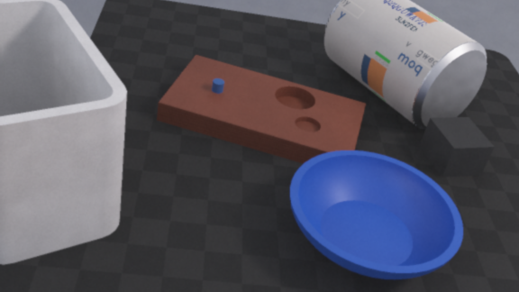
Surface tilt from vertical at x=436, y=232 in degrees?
42
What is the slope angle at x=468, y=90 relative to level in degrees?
90
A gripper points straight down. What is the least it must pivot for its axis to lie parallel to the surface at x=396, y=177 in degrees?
32
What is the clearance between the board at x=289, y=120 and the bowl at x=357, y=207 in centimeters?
1.1
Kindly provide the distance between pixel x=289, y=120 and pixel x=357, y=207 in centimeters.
8.1
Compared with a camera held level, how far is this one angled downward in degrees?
36
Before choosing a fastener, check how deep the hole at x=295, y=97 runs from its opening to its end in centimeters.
0.9
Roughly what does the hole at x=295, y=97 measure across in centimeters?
3.0
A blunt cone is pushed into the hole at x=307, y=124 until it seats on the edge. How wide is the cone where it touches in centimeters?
1.8
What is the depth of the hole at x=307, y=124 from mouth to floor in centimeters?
0.4
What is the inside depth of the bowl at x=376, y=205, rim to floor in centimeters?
2.1
